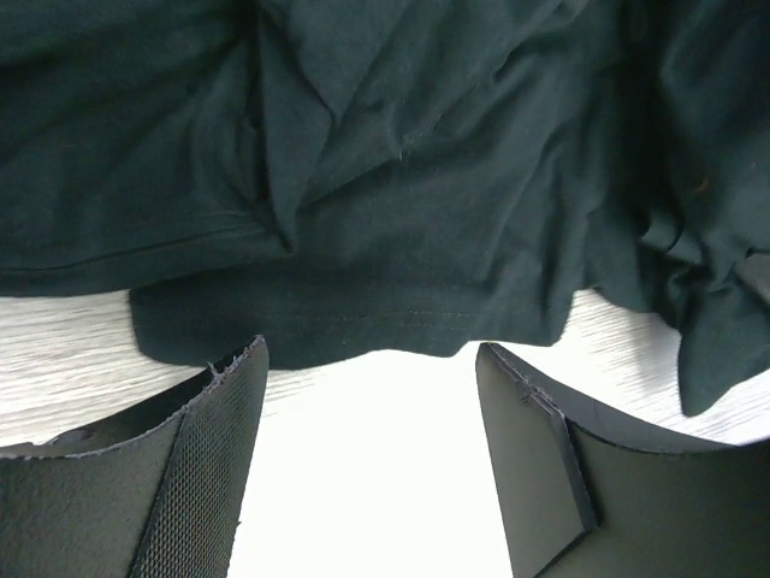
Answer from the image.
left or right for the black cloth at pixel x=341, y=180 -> left
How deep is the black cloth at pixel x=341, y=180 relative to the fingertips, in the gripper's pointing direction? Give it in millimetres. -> 54 mm
